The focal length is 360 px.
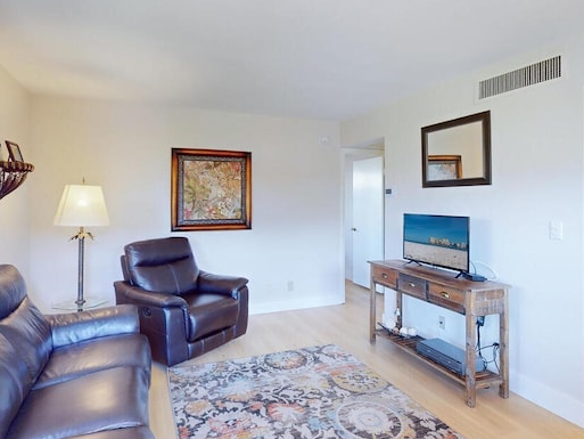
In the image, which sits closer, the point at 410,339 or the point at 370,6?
the point at 370,6

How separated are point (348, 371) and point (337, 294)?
1943mm

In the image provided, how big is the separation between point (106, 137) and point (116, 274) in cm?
146

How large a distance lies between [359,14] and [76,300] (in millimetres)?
3078

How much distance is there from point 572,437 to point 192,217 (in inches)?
139

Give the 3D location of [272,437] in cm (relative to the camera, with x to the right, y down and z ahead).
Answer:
(-12, 123, 214)

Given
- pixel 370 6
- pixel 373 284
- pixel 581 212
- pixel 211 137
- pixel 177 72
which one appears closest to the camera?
pixel 370 6

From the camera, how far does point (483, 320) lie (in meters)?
2.88

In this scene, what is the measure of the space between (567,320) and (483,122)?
1.48 meters

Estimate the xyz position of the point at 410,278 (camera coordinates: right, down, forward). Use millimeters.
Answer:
(955, 474, 3039)

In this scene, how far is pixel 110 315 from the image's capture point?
2.39 metres

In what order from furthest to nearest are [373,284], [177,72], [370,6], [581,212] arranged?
[373,284] > [177,72] > [581,212] > [370,6]

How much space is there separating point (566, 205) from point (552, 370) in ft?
3.53

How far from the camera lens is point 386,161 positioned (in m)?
3.93

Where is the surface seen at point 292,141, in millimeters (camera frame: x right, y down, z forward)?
(-8, -990, 4550)

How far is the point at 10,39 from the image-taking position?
7.16 feet

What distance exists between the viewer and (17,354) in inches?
67.5

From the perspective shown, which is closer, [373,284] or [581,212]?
[581,212]

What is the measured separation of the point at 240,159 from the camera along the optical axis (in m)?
4.26

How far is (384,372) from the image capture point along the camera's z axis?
2.97 metres

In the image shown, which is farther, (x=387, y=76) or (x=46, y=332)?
(x=387, y=76)

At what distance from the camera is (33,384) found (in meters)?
1.77

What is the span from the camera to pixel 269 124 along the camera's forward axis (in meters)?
4.40
